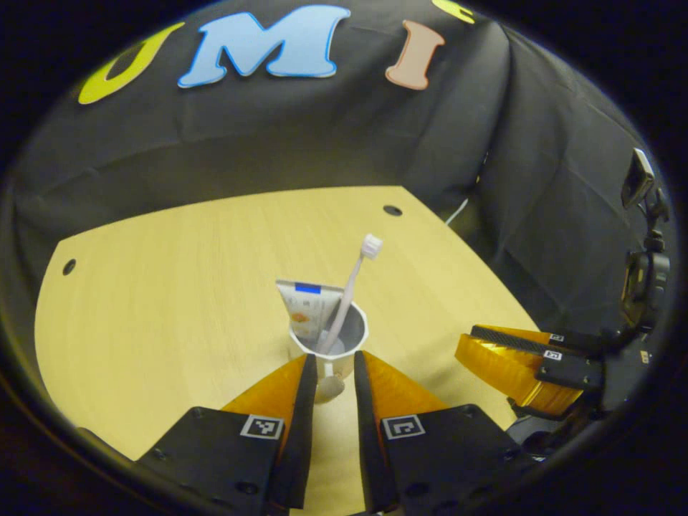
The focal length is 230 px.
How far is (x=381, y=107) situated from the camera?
0.532 metres

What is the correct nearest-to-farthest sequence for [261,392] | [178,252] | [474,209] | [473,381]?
[261,392]
[473,381]
[178,252]
[474,209]

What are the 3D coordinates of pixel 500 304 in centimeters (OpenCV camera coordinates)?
(43.0, 14.2, 51.0)

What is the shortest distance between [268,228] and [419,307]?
0.423 m

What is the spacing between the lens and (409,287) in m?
0.508

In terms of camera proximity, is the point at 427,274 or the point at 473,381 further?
the point at 427,274

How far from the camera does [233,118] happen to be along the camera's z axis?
1.416 feet

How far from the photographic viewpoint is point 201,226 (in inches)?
20.38

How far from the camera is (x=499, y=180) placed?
0.655 meters

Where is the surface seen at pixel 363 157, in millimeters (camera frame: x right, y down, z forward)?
(64, -359, 655)

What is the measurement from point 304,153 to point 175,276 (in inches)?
19.09

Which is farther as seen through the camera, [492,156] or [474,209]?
[474,209]

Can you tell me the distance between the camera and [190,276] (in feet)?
1.309

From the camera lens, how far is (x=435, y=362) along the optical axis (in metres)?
0.369

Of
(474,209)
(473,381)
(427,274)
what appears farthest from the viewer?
(474,209)

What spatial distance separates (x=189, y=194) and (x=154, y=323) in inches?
15.72

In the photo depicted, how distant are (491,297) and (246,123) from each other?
2.737ft

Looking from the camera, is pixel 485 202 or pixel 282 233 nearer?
pixel 282 233

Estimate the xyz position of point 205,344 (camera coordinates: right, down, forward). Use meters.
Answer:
(-0.231, 0.163, 0.306)

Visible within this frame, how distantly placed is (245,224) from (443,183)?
2.431 ft

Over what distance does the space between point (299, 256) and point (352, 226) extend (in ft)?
0.668

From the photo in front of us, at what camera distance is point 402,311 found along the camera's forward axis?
0.451 metres

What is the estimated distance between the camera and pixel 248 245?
0.503m
